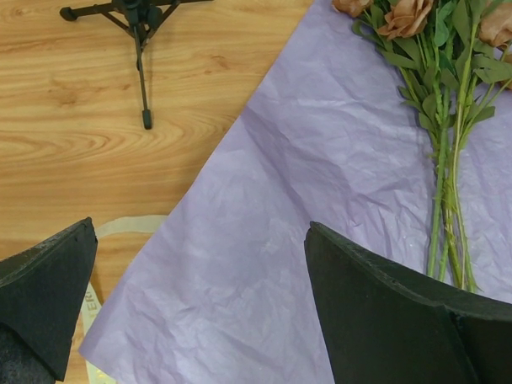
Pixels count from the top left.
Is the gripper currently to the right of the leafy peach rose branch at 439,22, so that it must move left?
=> No.
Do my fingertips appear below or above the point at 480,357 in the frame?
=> The fingertips appear above the point at 480,357 in the frame.
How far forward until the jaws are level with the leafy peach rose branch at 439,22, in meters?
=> 0.269 m from the fingertips.
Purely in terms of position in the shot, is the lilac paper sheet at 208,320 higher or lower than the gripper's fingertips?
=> The lilac paper sheet at 208,320 is lower in the shot.
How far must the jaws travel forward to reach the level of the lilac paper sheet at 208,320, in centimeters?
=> The lilac paper sheet at 208,320 is 2.0 cm ahead.
